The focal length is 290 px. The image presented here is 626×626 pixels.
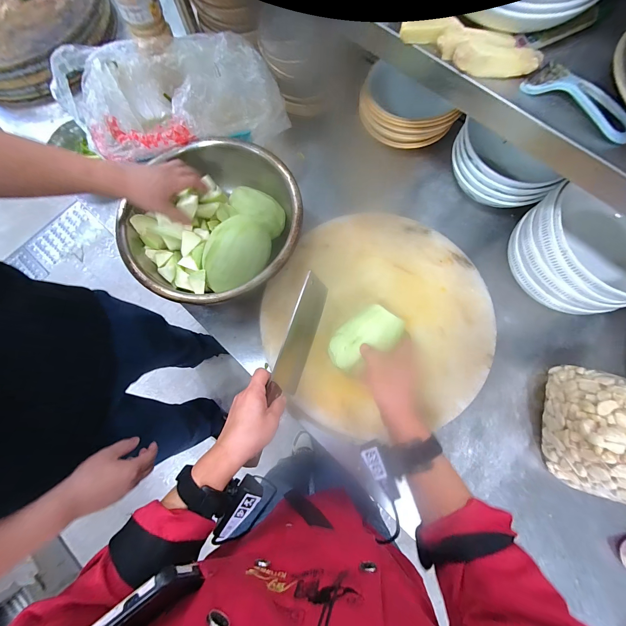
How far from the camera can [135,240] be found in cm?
57.4

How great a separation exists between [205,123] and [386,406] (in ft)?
2.071

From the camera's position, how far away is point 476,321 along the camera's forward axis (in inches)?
20.52

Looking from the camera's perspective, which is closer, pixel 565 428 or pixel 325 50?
pixel 565 428

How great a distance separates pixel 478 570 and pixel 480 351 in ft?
1.053

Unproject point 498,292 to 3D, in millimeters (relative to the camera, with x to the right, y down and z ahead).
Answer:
(434, -47, 676)

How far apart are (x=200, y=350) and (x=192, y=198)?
53.0cm

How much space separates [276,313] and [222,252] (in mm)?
147

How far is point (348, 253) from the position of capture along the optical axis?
1.831 feet

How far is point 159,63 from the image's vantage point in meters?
0.664

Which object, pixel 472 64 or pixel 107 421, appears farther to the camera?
pixel 107 421

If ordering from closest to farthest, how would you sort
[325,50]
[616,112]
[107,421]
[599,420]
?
[616,112]
[599,420]
[107,421]
[325,50]

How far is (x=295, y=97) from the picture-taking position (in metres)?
0.701

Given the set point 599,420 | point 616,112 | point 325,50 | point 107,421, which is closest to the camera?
point 616,112

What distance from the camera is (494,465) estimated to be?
545 millimetres

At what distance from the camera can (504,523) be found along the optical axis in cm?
32.0

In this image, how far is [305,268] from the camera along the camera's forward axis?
0.541m

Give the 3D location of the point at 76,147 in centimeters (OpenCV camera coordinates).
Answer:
(-58.1, -40.7, 70.8)

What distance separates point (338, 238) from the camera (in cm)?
56.4

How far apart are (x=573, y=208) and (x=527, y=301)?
0.203m

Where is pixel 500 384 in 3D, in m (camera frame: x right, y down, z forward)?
(0.379, 0.144, 0.581)

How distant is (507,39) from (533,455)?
0.669 metres

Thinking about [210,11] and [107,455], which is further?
[210,11]
